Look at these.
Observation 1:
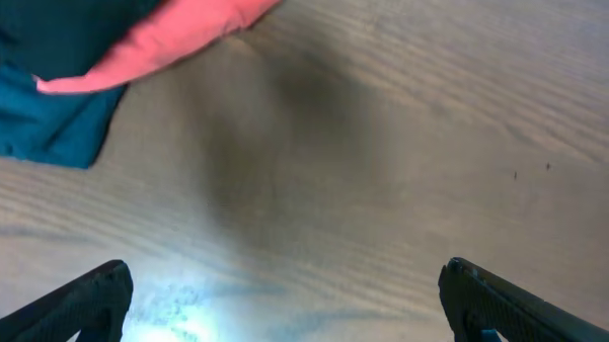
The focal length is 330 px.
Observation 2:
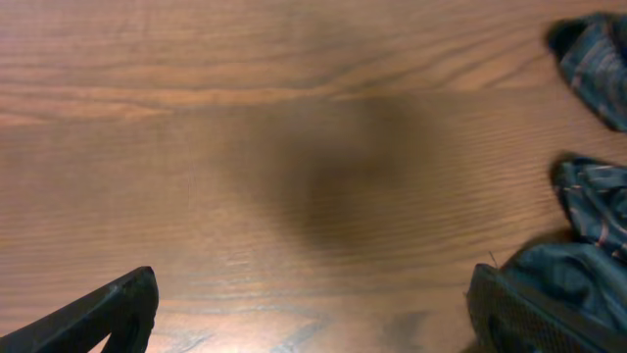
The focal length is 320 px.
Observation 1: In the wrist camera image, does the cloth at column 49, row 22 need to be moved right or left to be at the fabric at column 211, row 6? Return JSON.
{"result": "right"}
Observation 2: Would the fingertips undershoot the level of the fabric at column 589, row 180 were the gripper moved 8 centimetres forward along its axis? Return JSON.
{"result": true}
